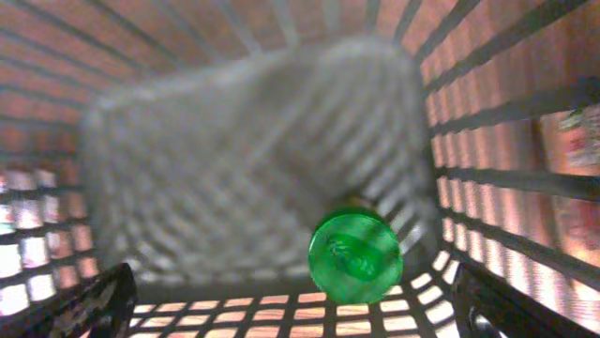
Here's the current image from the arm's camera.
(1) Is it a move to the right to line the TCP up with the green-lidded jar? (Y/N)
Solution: Y
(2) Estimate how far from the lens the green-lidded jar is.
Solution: The green-lidded jar sits about 21.0 cm away.
